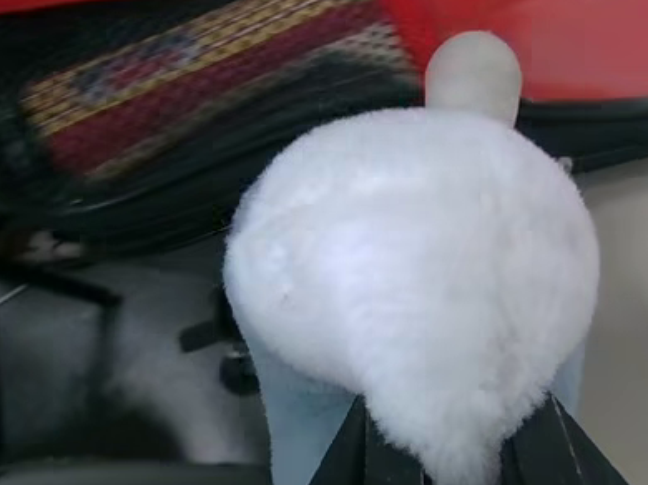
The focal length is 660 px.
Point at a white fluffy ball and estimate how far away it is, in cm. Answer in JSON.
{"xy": [414, 269], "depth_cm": 7.5}
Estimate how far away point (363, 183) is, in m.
0.081
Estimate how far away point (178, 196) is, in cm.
19.1
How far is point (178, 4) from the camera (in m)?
0.192
